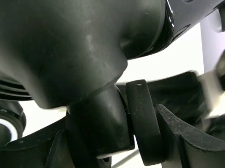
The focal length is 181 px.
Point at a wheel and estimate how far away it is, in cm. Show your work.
Location: (143, 125)
Opposite edges: (133, 81), (156, 164)
Size in the image = √((156 − 133)² + (164 − 81)²) = 86 px
True size ≈ 4.8 cm
Distance = focal length × true size / size in the image = 181 × 4.8 / 86 = 10.1 cm
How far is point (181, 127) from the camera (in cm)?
9.3
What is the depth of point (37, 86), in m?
0.074
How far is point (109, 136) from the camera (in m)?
0.088
